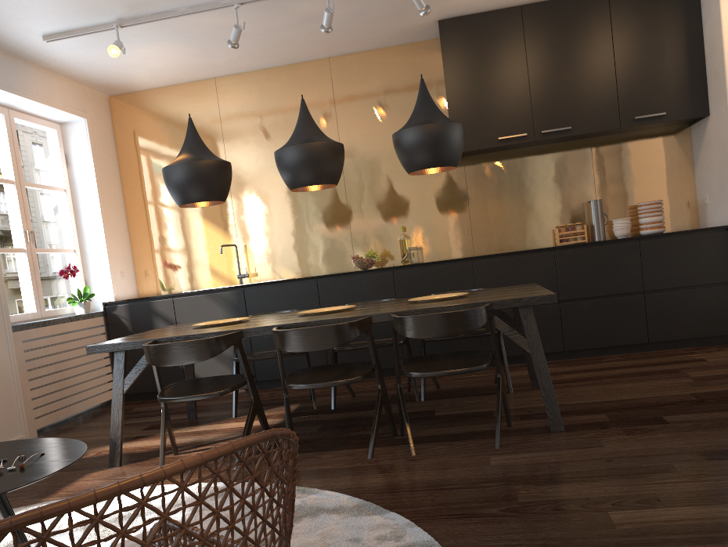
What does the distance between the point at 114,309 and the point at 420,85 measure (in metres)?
3.42

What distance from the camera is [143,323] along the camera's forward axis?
19.4 feet

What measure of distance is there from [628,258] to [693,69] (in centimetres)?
151

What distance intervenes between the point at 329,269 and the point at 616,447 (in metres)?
3.73

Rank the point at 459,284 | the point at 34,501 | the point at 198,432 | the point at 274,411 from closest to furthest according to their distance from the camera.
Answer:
the point at 34,501, the point at 198,432, the point at 274,411, the point at 459,284

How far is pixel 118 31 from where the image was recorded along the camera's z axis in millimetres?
5068

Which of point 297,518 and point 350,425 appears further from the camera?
point 350,425

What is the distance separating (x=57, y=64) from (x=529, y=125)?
148 inches

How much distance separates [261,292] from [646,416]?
3271 mm

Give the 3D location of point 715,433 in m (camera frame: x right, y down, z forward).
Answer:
(1.55, 0.71, 3.02)

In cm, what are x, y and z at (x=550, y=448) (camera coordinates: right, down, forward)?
(85, 79, 310)

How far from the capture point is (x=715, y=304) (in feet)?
17.0

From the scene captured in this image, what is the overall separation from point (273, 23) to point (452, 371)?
10.8ft

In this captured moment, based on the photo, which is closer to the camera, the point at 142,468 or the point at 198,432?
the point at 142,468

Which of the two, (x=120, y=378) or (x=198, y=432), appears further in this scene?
(x=198, y=432)

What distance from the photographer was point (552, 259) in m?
5.36

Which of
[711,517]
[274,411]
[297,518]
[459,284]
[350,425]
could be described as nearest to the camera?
[711,517]

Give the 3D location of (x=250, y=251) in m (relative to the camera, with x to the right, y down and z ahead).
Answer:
(-1.06, -0.20, 6.46)

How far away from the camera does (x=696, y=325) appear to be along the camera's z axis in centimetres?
522

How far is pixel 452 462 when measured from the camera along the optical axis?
307cm

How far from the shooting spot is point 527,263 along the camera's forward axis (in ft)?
17.7

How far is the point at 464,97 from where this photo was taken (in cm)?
566

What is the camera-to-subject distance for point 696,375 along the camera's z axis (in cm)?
425
